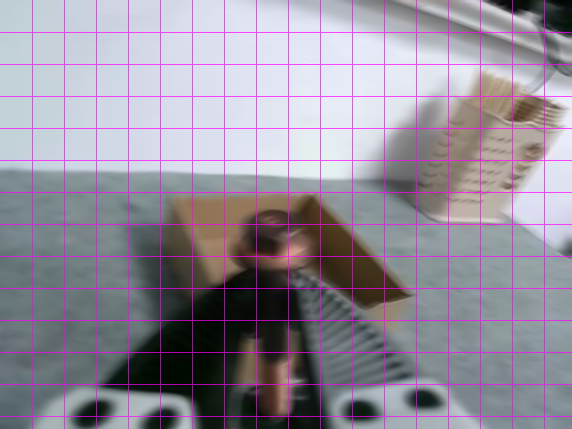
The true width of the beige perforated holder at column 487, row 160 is 13.7 cm.
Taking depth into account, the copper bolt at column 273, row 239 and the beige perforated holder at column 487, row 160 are 50.7 cm apart.
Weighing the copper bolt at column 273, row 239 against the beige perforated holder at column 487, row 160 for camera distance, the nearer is the copper bolt.
